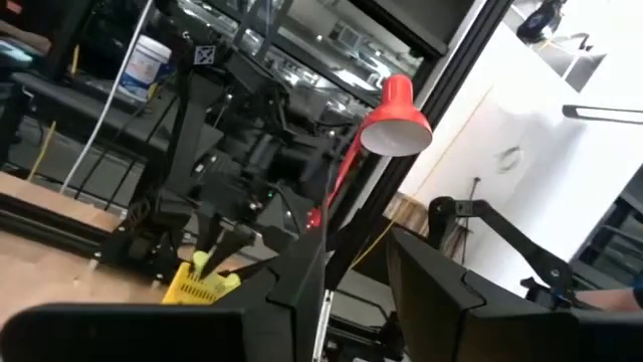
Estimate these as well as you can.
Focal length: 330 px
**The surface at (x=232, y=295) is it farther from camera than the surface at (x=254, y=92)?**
No.

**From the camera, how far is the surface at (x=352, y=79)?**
322.6 centimeters.

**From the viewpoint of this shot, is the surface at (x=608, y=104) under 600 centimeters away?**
Yes.

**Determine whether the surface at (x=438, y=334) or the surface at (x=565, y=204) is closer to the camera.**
The surface at (x=438, y=334).

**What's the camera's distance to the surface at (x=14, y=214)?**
55.4 centimeters.

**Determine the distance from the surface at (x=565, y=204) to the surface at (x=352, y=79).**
228.1 centimeters.

